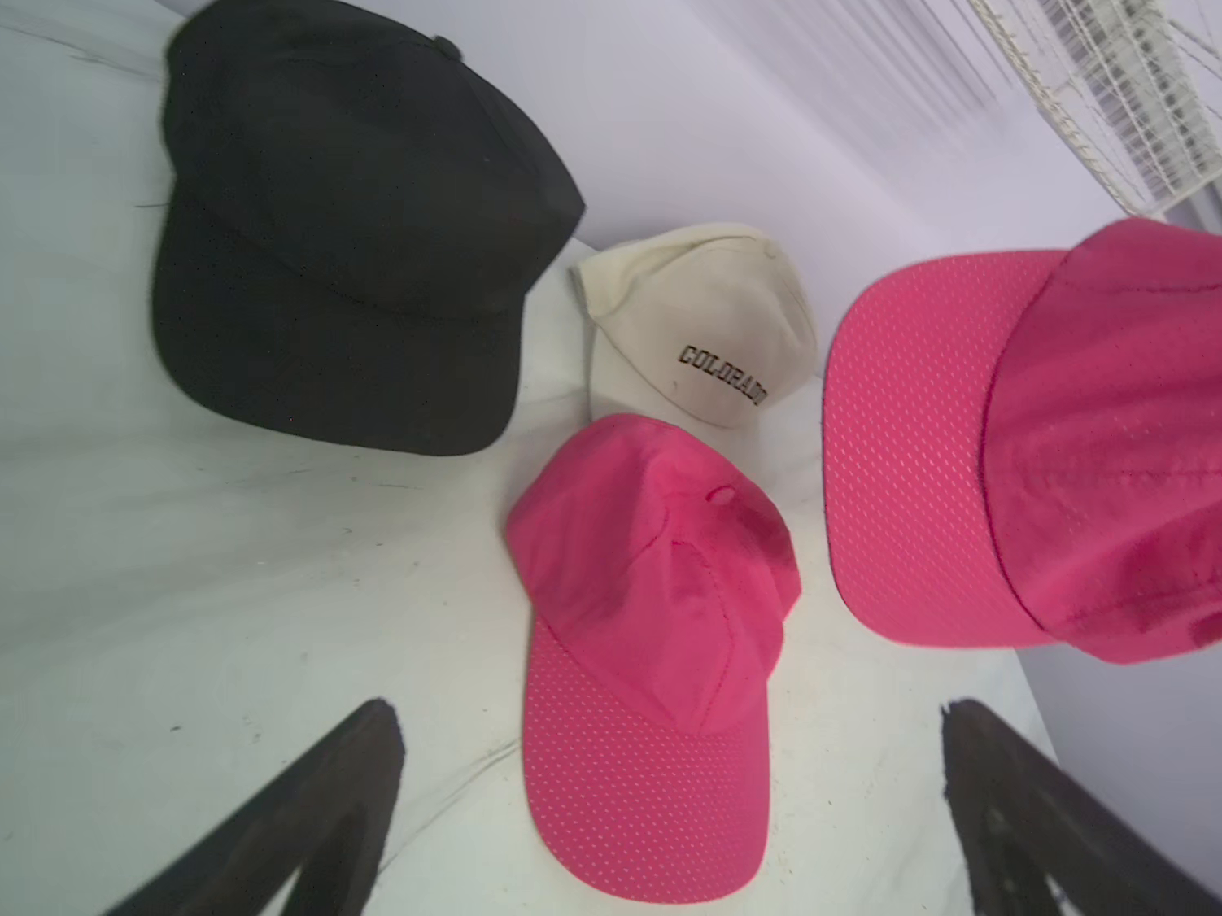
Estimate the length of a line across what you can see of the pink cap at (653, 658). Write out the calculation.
True size ≈ 14.7 cm
Edge pixels: (528, 668), (780, 648)
Size in pixels = sqrt((780 - 528)^2 + (668 - 648)^2) = 253 px
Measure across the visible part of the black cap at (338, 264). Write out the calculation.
True size ≈ 21.0 cm
Edge pixels: (294, 433), (403, 25)
Size in pixels = sqrt((403 - 294)^2 + (433 - 25)^2) = 422 px
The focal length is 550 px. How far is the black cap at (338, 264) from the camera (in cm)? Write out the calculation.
Depth = focal length * true size / size in pixels = 550 * 21.0 / 422 = 27.4 cm
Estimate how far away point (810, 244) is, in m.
0.57
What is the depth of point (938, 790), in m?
0.45
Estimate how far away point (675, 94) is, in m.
0.45
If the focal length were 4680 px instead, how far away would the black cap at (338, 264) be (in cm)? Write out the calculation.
Depth = focal length * true size / size in pixels = 4680 * 21.0 / 422 = 232.9 cm
